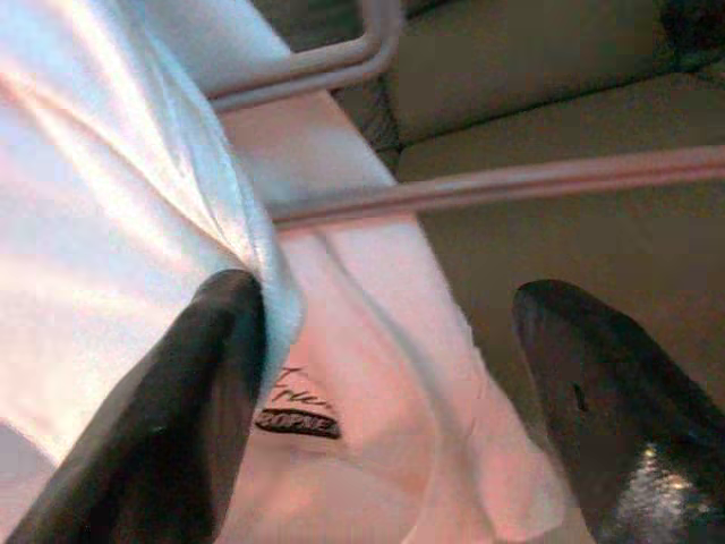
Query: How much distance separates the camera from the point at 389,337? Report lengths in m.
Result: 0.145 meters
Query: What depth does the camera see the point at 179,285 at? Report lengths in m.
Result: 0.105 meters
Query: Work out how far the point at 138,319 is from the point at 377,187. Report lengths in m.
Result: 0.071 meters
Query: What's the 3D distance the point at 187,105 to the point at 99,205? Report lengths in m.
Result: 0.033 meters
